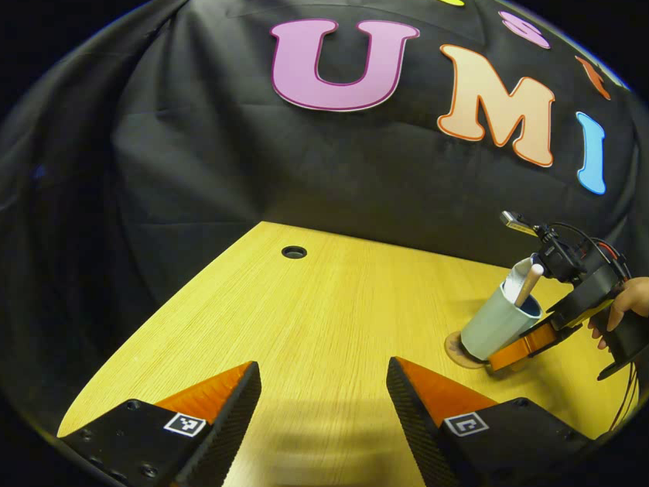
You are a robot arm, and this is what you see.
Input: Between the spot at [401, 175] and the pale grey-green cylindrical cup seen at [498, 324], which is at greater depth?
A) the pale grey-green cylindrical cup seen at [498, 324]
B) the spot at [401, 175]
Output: B)
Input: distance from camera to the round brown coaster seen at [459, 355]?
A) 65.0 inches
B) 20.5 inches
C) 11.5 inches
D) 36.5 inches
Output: C)
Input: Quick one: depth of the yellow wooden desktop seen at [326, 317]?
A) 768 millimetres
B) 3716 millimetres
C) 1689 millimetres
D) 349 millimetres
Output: D)
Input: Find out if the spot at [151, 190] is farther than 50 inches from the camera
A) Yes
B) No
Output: B)
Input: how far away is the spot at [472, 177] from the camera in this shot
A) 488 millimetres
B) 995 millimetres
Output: A)
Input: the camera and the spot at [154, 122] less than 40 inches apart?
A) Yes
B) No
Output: A)
